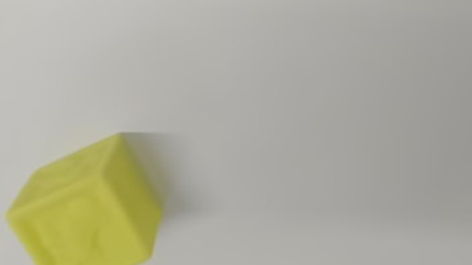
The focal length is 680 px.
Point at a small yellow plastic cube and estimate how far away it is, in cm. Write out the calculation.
Location: (86, 216)
Opposite edges: (26, 247), (149, 186)
Apparent size = √((149 − 26)² + (247 − 186)²) = 137 px
Actual size ≈ 7.2 cm
Depth = focal length × actual size ÷ apparent size = 680 × 7.2 ÷ 137 = 35.7 cm
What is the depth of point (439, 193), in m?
0.399
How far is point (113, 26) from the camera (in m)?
0.366
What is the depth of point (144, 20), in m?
0.366
